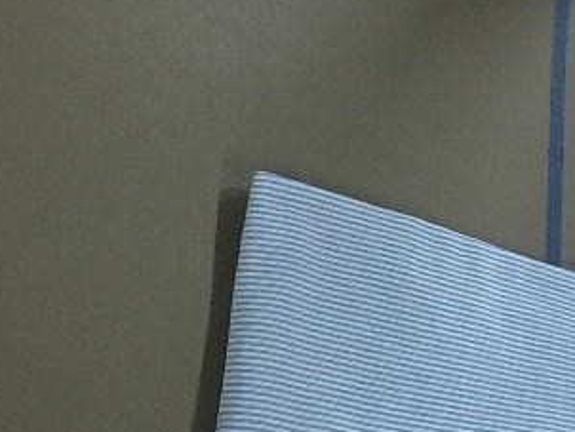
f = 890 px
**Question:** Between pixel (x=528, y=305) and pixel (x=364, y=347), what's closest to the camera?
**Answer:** pixel (x=364, y=347)

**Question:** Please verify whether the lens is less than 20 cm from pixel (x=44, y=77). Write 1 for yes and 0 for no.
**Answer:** 0

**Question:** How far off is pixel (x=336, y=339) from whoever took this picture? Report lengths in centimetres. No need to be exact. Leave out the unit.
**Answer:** 36

